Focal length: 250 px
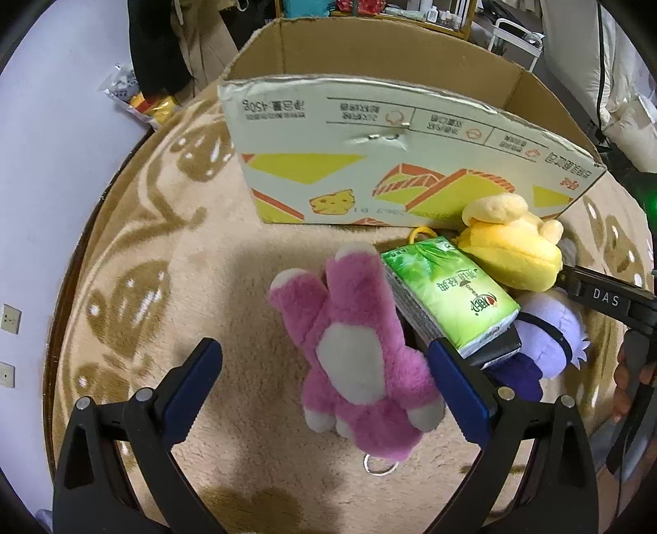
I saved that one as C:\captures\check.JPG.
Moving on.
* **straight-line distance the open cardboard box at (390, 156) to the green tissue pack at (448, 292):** 74 mm
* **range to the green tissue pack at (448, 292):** 119 mm
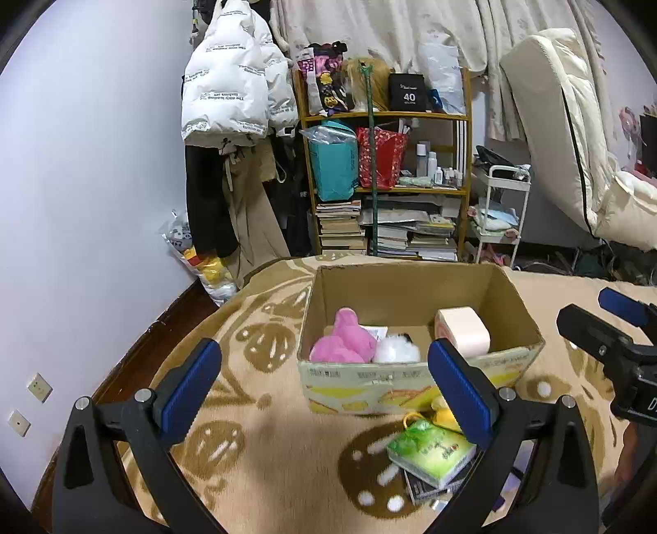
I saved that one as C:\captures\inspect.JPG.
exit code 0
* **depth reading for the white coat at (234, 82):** 577 mm
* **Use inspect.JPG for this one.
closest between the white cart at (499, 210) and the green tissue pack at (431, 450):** The green tissue pack
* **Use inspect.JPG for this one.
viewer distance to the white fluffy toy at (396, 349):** 274 mm
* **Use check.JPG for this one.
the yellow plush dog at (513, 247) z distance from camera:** 106 mm
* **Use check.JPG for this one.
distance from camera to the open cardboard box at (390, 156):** 113 mm
